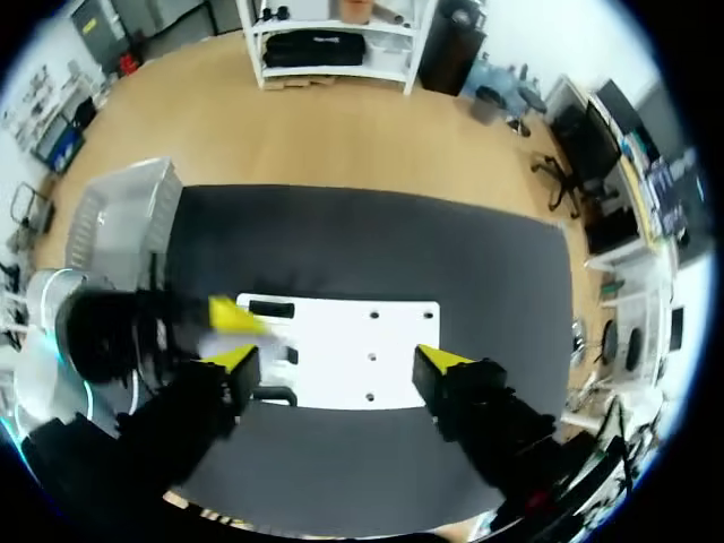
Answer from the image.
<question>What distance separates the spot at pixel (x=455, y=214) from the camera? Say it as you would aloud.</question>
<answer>Three hundred eighty millimetres</answer>
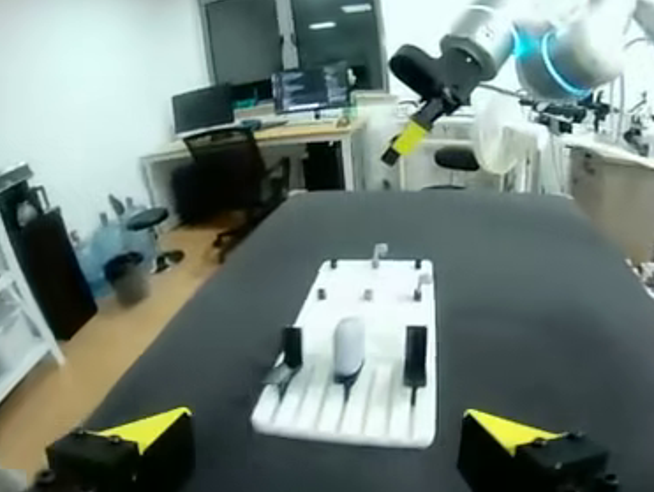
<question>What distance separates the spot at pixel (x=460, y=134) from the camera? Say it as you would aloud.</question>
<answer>Two thousand two hundred thirty-two millimetres</answer>
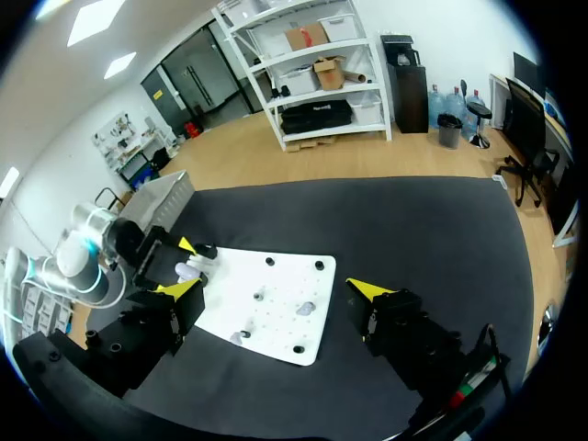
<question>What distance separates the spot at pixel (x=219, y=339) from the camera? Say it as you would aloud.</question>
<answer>Two hundred fifty millimetres</answer>
